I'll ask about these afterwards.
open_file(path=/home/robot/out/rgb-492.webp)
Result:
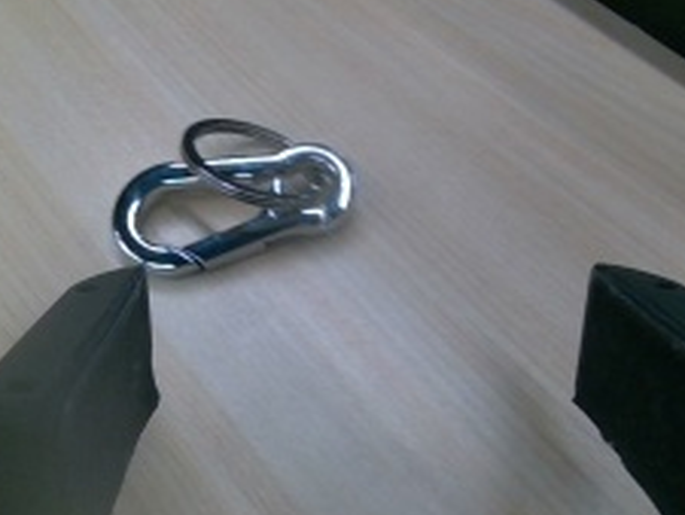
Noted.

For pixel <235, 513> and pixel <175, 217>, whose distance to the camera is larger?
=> Pixel <175, 217>
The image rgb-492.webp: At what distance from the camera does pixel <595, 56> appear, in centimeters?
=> ~16.3 cm
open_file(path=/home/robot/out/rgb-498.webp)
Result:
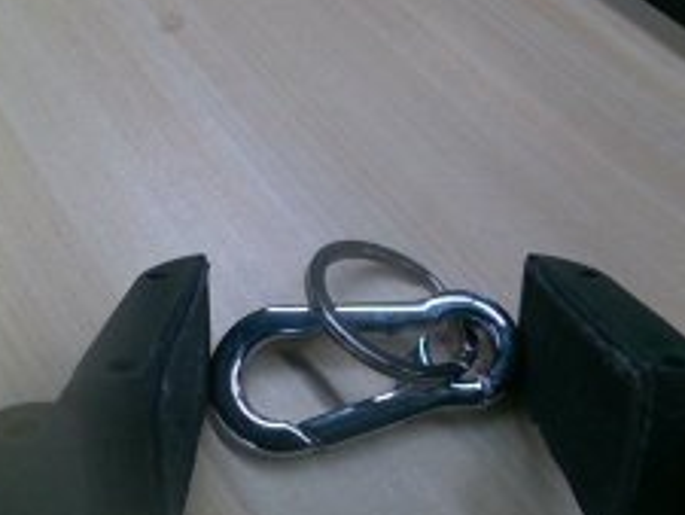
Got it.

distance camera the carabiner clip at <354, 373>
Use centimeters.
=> ~10.0 cm
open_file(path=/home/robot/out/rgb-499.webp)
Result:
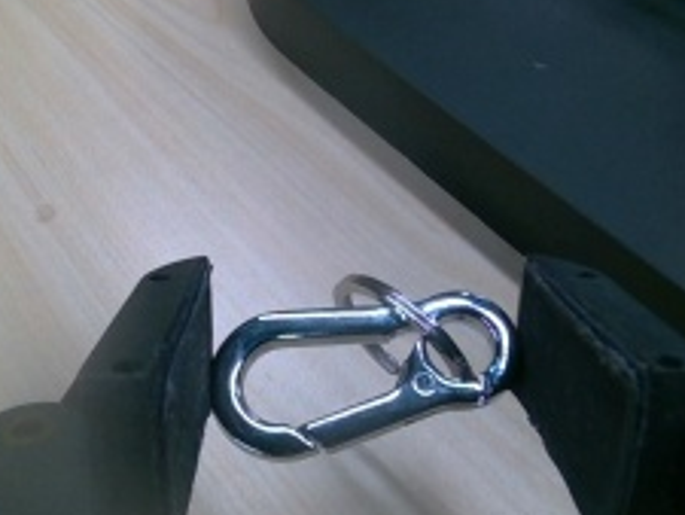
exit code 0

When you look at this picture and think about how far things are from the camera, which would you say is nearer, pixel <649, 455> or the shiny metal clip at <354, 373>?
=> Pixel <649, 455>
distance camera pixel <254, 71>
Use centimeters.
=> ~21.8 cm
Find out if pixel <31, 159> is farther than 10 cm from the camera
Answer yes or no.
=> Yes
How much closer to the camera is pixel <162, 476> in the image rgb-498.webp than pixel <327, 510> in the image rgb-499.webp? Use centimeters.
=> 7.6 cm
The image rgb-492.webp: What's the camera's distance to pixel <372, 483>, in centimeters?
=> ~11.4 cm
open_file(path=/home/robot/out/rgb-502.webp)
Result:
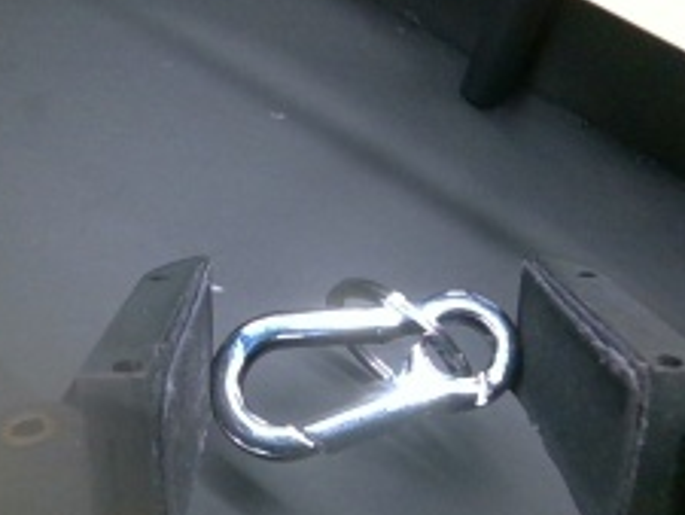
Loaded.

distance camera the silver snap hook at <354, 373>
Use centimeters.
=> ~11.9 cm
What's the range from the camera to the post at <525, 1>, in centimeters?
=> ~14.7 cm
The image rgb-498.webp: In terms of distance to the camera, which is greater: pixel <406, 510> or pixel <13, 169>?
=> Pixel <13, 169>
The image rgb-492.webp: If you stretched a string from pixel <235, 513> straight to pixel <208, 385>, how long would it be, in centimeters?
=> ~2.3 cm
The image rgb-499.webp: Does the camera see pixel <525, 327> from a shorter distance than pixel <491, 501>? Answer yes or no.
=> Yes
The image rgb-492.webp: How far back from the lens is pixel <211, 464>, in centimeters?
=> ~11.4 cm
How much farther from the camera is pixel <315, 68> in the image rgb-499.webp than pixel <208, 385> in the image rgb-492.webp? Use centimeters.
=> 9.0 cm
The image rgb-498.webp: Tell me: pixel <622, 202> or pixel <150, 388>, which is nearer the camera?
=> Pixel <150, 388>
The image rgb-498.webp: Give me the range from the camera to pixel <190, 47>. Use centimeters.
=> ~14.9 cm
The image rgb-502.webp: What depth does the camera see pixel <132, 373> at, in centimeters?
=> ~6.9 cm
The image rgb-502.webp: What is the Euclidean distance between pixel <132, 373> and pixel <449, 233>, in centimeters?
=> ~9.6 cm
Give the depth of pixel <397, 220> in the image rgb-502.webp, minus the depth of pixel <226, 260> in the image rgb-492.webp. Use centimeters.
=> 2.1 cm
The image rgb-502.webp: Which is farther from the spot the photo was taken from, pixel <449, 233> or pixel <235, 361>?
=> Pixel <449, 233>
